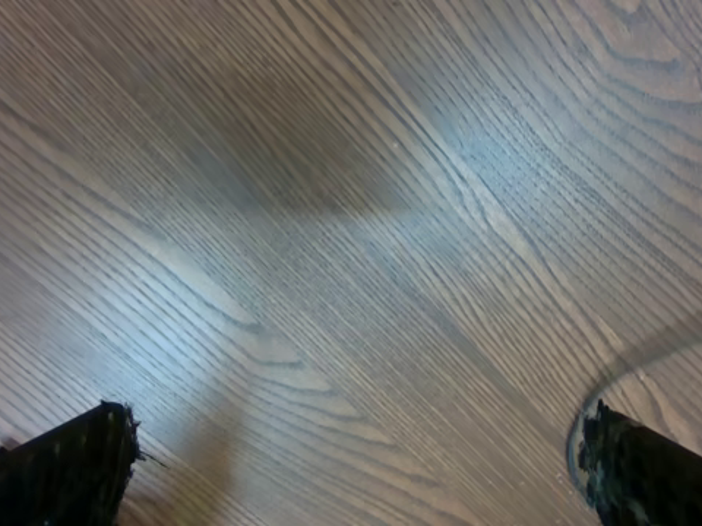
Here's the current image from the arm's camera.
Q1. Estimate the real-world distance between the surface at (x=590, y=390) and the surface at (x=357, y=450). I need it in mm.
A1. I'd say 168 mm.

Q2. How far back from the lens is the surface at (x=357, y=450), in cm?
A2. 34.1 cm, roughly.

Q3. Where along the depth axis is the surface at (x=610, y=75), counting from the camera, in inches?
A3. Roughly 10.1 in from the viewpoint.

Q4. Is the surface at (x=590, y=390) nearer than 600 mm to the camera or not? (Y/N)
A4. Y

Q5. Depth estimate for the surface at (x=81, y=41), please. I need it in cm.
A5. That's 25.6 cm.

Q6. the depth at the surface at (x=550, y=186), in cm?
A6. 27.7 cm, roughly.

